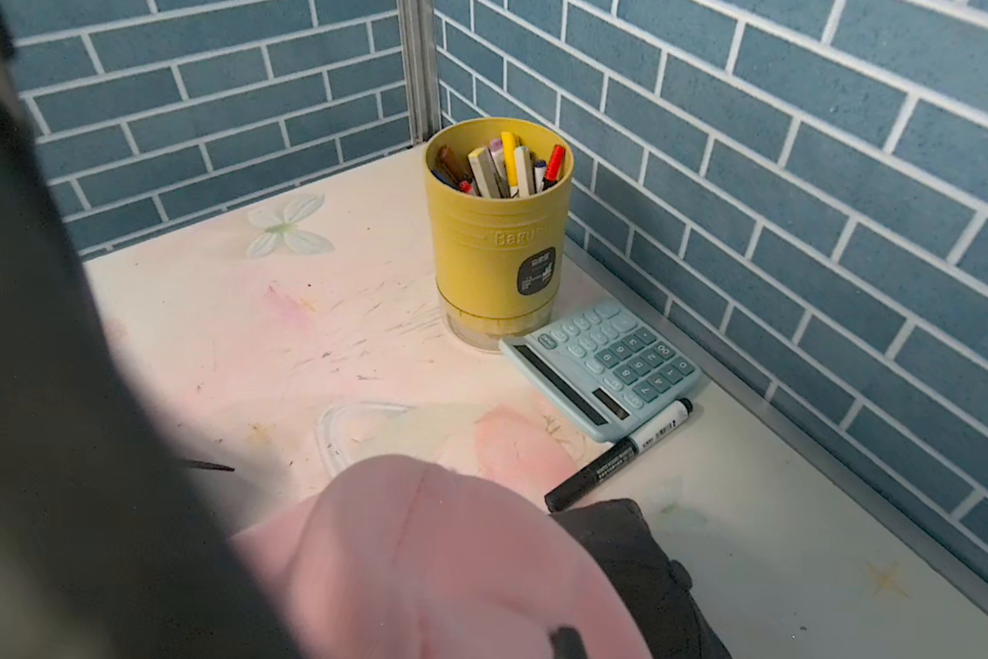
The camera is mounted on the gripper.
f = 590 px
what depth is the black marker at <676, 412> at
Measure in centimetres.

around 47.9 cm

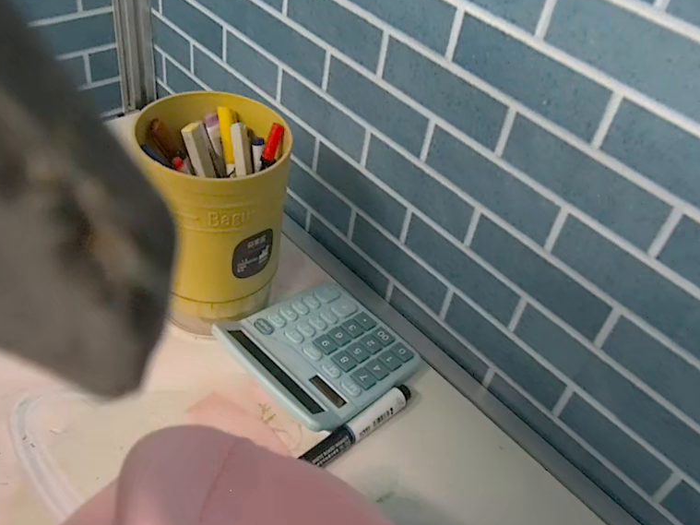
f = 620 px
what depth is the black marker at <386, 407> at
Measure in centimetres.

around 49.8 cm

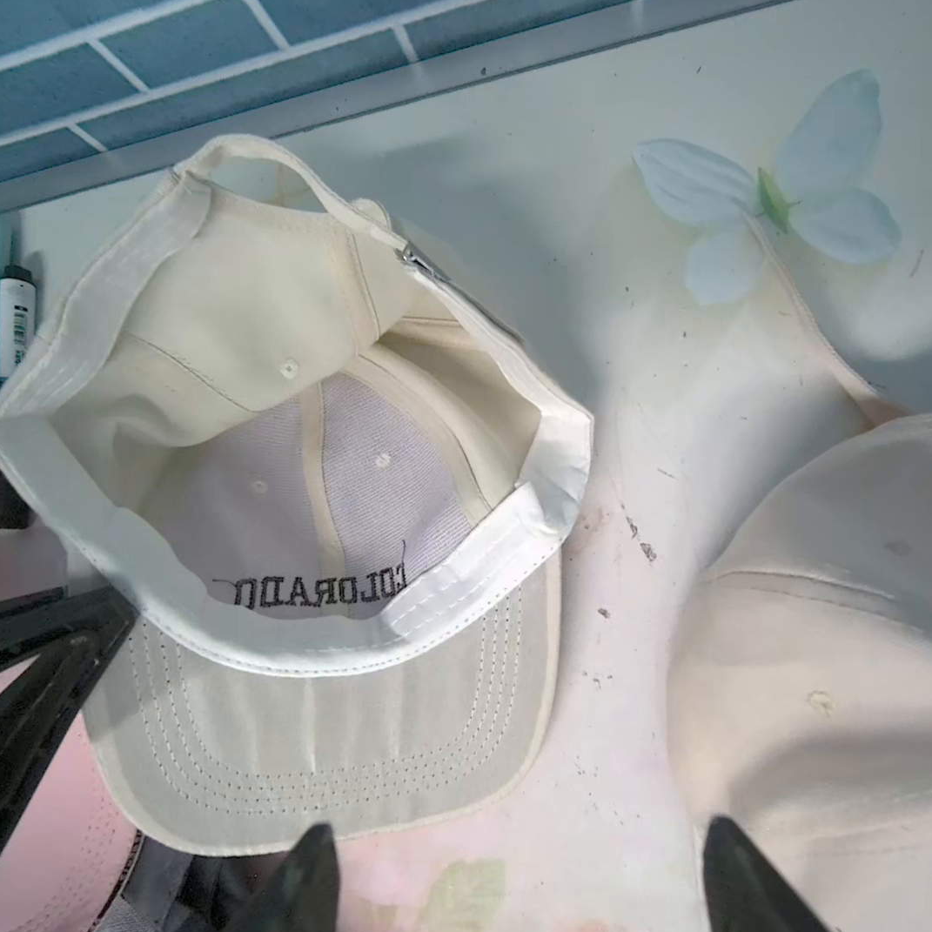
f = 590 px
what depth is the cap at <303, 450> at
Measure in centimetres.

around 30.8 cm

